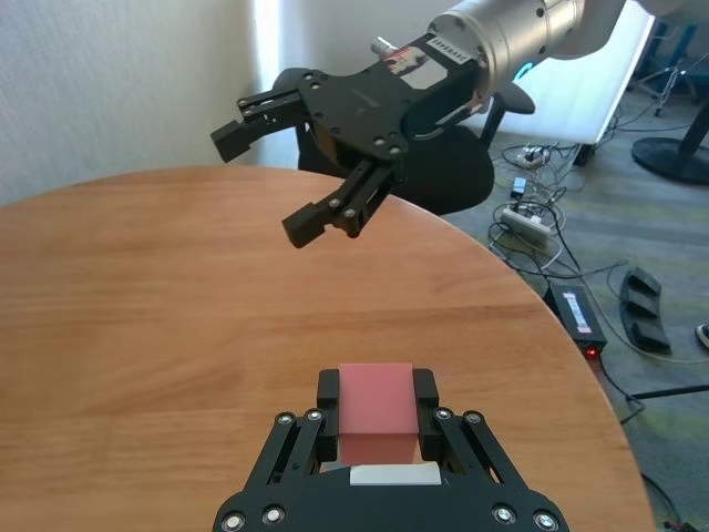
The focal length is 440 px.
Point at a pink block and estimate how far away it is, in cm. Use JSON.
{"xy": [378, 401], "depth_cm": 15.6}
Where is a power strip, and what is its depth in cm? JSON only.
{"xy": [535, 232], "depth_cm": 156.8}
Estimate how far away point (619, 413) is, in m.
1.107
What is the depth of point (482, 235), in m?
1.639
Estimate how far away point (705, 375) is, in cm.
120.1
